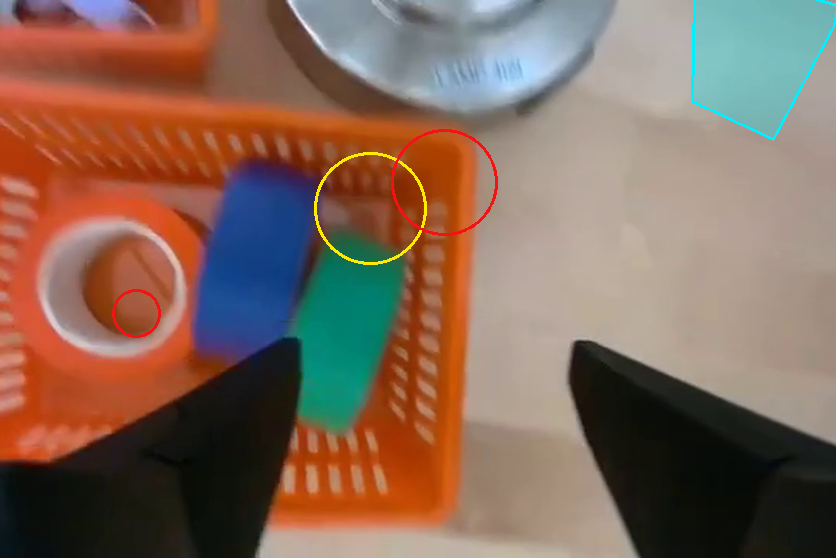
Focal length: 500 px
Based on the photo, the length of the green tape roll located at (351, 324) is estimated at 5.4 cm.
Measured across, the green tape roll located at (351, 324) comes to 2.5 cm.
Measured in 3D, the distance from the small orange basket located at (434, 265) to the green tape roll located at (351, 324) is 4.0 cm.
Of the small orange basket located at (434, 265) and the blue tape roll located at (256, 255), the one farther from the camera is the small orange basket.
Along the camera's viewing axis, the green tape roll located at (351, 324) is 13.3 cm out.
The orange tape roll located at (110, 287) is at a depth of 18.1 cm.
